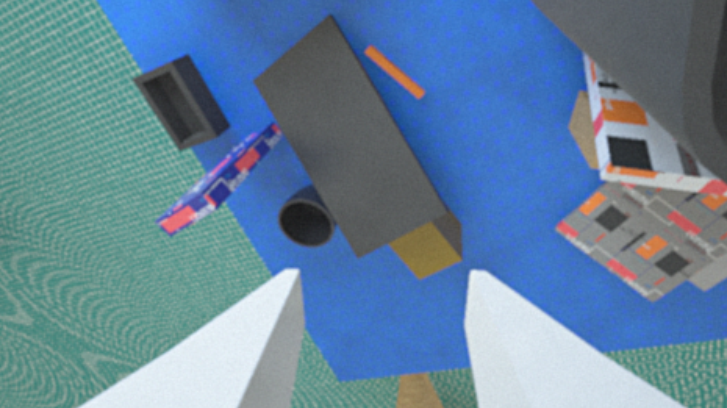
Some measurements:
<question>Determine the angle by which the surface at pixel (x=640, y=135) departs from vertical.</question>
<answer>Around 25 degrees.</answer>
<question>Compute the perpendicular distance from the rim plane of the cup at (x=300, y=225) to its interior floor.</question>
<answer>Around 4.8 centimeters.</answer>
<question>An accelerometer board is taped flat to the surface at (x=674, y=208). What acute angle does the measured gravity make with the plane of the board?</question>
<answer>Around 80 degrees.</answer>
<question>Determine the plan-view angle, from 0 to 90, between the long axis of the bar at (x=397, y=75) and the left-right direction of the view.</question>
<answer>Around 37 degrees.</answer>
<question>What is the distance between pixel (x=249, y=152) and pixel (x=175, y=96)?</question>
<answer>Around 12.9 centimeters.</answer>
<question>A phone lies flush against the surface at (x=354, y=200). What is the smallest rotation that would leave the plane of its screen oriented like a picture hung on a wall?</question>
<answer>Around 69 degrees.</answer>
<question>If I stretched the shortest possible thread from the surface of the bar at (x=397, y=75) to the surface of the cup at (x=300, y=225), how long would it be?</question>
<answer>Around 14.7 centimeters.</answer>
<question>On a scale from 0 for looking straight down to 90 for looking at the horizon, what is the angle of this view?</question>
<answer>Around 35 degrees.</answer>
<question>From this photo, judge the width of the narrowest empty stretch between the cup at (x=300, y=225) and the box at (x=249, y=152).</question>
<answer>Around 5.5 centimeters.</answer>
